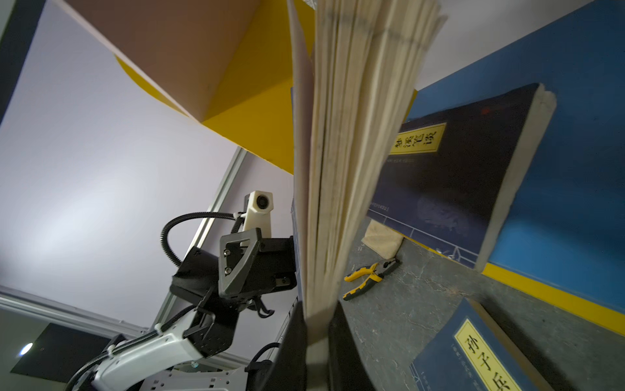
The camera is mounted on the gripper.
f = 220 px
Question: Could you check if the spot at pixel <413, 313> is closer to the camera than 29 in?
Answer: yep

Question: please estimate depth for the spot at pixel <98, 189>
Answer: Roughly 613 mm.

